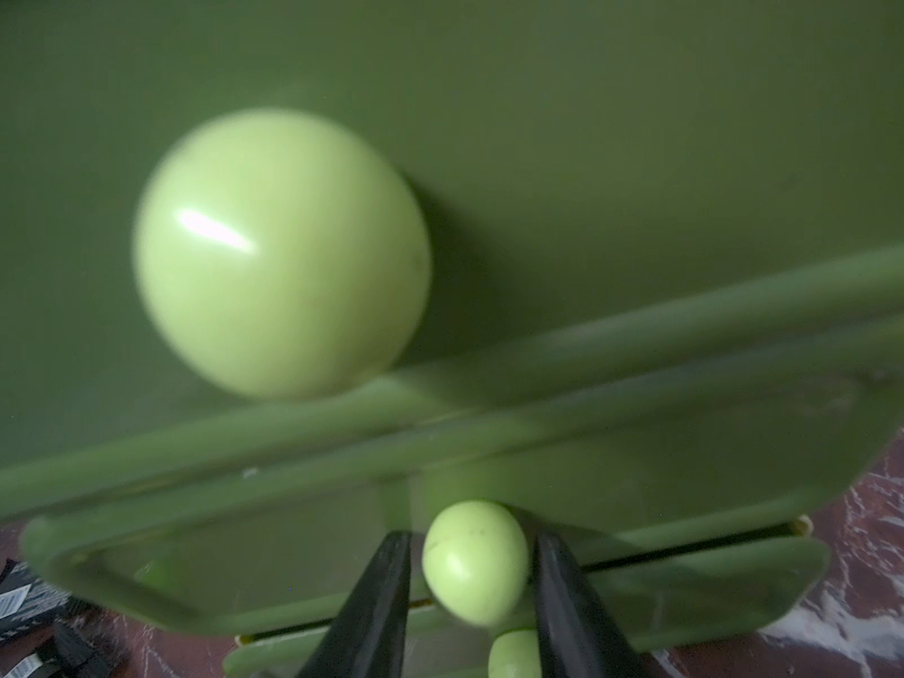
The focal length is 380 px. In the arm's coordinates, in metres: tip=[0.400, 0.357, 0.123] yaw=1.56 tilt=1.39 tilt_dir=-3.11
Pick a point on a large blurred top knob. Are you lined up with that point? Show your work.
Large blurred top knob: at (282, 252)
Going straight down, the gripper lands at: (471, 551)
Gap right in the image ≈ -0.002 m
Gap up in the image ≈ -0.011 m (as if seen from straight overhead; perspective puts the point's pixel above the landing spot)
Image right, in the arm's axes = (cos(yaw), sin(yaw)) = (cos(1.56), sin(1.56)) = (0.011, 1.000)
Image up, in the arm's axes = (-sin(yaw), cos(yaw)) = (-1.000, 0.011)
Move = gap right × image right + gap up × image up = -0.002 × (0.011, 1.000) + (-0.011) × (-1.000, 0.011) = (0.011, -0.002) m
New position = tip + move = (0.400, 0.357) + (0.011, -0.002) = (0.411, 0.355) m
Distance to move = √(0.011² + (-0.002)²) = 0.011 m
Lined up (within 0.02 m)? 0.011 < 0.02, so yes
